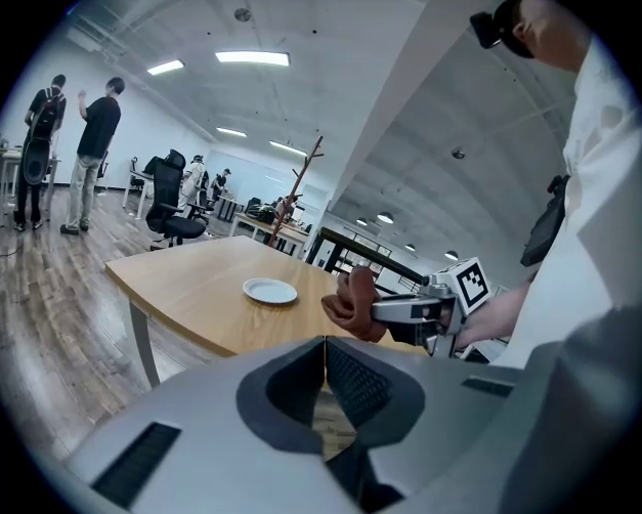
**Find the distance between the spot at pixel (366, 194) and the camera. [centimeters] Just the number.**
523.3

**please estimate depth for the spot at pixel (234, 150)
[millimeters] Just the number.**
4822

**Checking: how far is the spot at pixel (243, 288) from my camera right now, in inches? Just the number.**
14.3

